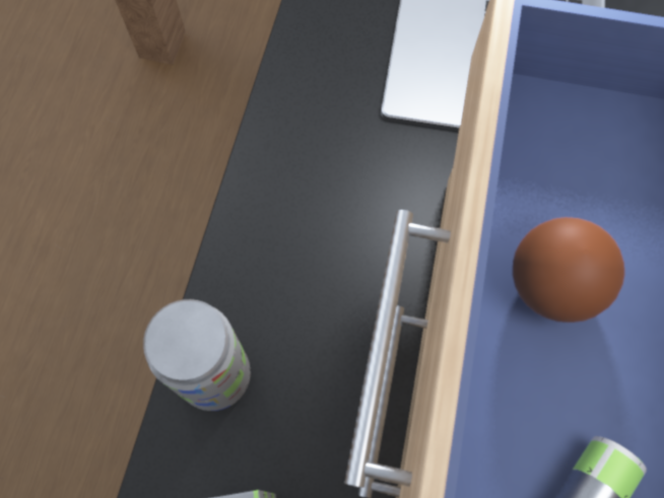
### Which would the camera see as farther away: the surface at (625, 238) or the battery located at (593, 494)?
surface at (625, 238)

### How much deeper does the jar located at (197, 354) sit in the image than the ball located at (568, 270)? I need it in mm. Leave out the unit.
115

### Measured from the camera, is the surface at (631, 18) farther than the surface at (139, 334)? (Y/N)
N

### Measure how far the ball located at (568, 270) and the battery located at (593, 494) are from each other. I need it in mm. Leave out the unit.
128

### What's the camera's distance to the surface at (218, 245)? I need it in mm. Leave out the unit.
716

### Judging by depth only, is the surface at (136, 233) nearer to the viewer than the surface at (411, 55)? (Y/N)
N

